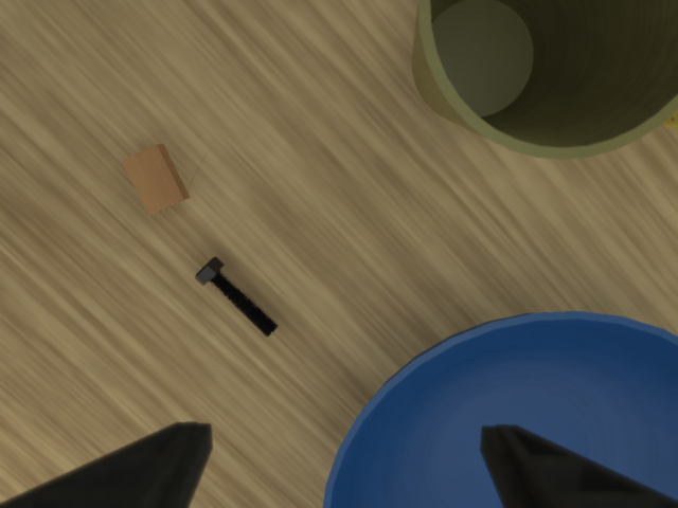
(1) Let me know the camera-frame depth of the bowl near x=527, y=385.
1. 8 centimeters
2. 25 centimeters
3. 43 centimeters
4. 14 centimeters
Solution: 2
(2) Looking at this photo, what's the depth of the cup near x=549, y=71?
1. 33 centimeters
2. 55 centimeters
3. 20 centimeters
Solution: 3
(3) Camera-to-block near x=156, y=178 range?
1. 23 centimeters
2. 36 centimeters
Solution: 1
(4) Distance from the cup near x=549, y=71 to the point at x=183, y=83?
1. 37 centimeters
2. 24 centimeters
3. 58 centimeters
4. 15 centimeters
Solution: 4
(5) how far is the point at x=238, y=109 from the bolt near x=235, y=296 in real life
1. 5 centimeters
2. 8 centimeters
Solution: 2
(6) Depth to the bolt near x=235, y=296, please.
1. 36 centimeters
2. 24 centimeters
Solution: 2
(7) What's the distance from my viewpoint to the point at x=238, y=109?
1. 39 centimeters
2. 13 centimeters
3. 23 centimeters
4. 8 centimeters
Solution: 3
